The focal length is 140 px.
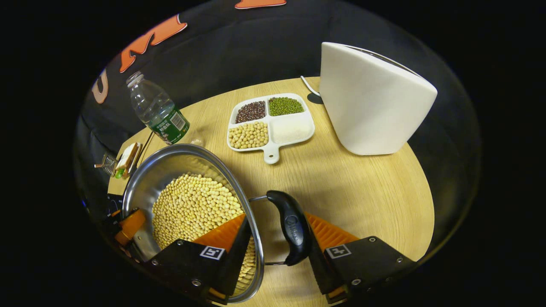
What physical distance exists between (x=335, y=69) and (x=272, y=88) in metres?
0.24

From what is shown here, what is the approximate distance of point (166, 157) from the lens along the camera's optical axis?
179mm

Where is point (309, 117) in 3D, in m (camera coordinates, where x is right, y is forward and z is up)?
(0.069, 0.224, 0.096)

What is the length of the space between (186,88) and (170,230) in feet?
1.80

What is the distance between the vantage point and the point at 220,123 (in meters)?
0.29

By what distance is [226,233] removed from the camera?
0.322 ft

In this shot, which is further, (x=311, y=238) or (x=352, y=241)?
(x=311, y=238)

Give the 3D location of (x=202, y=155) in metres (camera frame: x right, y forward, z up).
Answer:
(-0.082, 0.157, 0.016)

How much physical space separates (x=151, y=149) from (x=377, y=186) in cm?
57.2

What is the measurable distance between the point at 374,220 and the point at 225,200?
0.21 metres

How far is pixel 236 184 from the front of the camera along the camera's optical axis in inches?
4.86

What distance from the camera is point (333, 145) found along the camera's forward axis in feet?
0.67

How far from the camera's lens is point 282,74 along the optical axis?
15.70 inches

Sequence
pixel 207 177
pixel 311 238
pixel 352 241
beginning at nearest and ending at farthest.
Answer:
pixel 352 241
pixel 311 238
pixel 207 177

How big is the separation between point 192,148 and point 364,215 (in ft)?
0.81

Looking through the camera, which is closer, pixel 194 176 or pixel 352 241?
pixel 352 241

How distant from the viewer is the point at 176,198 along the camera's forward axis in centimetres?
20.0

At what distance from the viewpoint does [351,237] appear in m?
0.08

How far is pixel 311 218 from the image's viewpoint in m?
0.12

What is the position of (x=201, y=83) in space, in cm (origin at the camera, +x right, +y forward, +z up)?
(-25.7, 39.1, 35.4)

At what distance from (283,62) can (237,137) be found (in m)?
0.39

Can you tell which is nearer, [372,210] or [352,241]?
[352,241]

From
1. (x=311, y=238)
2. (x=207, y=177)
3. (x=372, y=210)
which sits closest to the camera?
(x=311, y=238)
